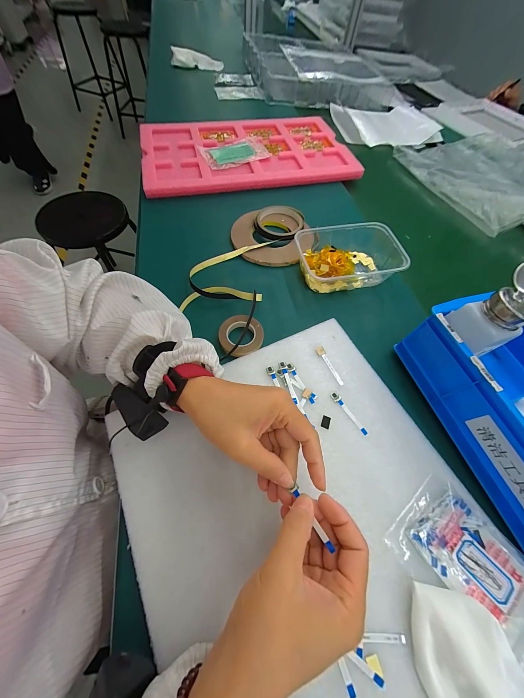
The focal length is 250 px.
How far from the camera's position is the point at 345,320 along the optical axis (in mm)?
382

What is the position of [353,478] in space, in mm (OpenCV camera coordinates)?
(100, 142, 270)

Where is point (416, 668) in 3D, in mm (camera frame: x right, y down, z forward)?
(126, 261, 201)

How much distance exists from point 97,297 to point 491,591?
495mm

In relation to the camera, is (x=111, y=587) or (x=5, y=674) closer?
(x=5, y=674)

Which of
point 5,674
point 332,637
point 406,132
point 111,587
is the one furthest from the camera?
point 406,132

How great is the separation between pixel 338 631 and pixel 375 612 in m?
0.103

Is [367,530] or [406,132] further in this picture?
[406,132]

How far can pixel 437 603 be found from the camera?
0.699 ft

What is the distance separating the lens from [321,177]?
1.861 ft

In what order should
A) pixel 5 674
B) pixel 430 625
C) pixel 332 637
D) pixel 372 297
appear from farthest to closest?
pixel 372 297
pixel 430 625
pixel 5 674
pixel 332 637

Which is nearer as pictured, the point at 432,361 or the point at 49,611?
the point at 49,611

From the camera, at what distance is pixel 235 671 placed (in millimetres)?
146

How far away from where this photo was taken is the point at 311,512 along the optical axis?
20.0 cm

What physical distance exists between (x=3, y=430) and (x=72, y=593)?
172 millimetres

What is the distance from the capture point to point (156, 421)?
0.256 meters

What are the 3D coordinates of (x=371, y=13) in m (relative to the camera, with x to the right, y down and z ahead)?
(0.434, -1.329, 0.976)

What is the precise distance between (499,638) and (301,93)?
1.251 meters

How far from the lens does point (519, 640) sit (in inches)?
8.25

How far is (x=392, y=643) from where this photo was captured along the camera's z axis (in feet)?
0.686

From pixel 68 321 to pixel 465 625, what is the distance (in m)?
0.460

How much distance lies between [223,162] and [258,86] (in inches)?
23.12

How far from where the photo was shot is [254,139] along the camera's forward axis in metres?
0.621
